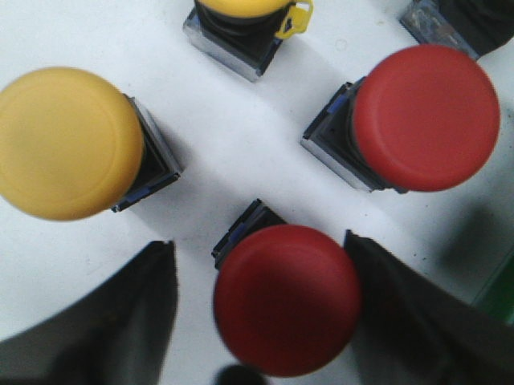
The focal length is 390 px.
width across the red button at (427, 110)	4 cm
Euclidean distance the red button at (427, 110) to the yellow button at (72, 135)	9 cm
